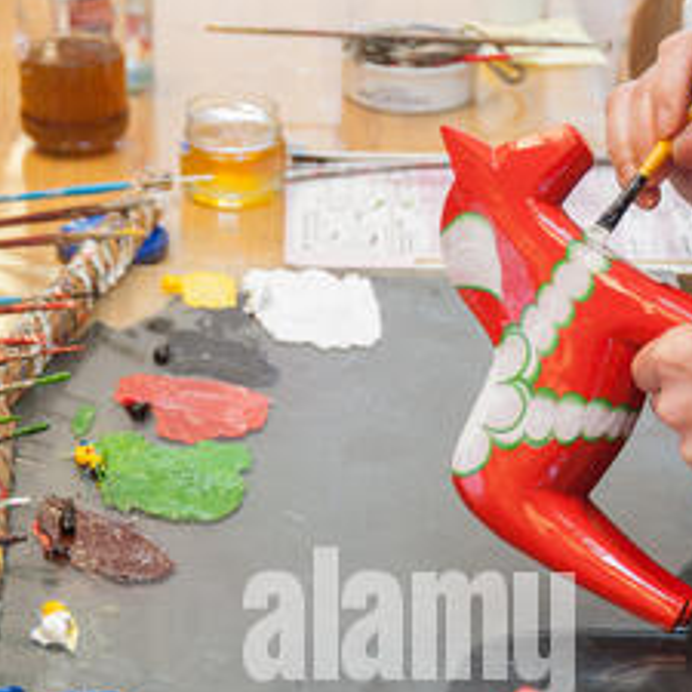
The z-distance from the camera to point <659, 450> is 132cm.
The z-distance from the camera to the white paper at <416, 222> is 149cm.
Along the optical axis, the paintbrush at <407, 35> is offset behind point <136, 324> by 26cm.
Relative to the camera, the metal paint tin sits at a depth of 161cm.
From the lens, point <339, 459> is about 128cm away.
